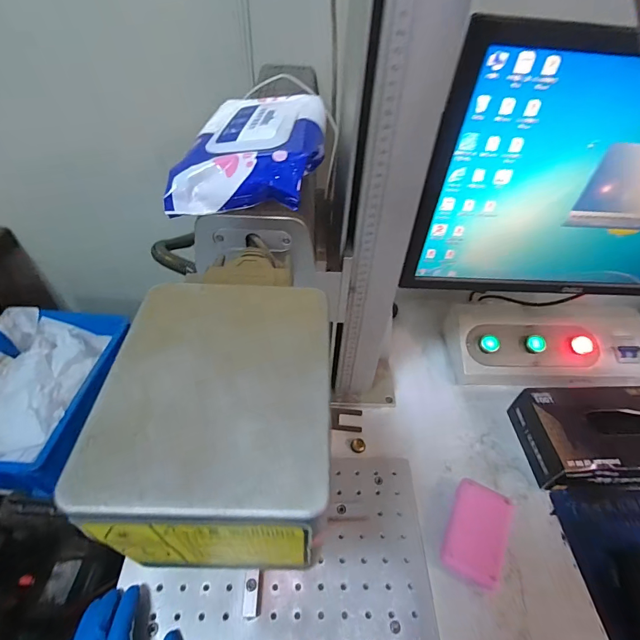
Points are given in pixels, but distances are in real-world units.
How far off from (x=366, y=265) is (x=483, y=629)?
1.332ft

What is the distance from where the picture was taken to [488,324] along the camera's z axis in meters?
0.617

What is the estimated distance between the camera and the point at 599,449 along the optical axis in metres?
0.466

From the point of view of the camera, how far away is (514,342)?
24.01 inches

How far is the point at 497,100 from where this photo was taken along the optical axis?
322 millimetres

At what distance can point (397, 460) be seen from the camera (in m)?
0.520

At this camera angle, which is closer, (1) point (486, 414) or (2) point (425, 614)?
(2) point (425, 614)

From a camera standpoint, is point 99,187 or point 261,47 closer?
point 261,47

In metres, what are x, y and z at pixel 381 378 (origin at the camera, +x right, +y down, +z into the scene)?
(0.098, 0.092, 0.598)

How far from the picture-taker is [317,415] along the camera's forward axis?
0.158 meters

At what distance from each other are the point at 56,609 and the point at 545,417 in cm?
96.8

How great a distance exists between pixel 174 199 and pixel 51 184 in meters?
0.871

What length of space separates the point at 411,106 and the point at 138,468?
0.299 metres

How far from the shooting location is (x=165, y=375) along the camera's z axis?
0.171m

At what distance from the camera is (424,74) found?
0.275 m

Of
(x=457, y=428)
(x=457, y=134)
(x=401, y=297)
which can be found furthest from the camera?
(x=401, y=297)

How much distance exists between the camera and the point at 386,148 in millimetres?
313

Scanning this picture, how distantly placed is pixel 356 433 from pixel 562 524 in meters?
0.277

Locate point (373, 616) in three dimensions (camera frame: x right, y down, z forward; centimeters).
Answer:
(5.6, 31.4, 40.0)

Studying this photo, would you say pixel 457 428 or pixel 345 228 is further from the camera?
pixel 457 428

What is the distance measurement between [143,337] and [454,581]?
446 millimetres

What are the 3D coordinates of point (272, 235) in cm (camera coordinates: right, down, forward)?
(-3.7, -6.5, 29.1)

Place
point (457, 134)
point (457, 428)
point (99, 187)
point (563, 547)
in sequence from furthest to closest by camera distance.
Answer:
point (99, 187)
point (457, 428)
point (563, 547)
point (457, 134)
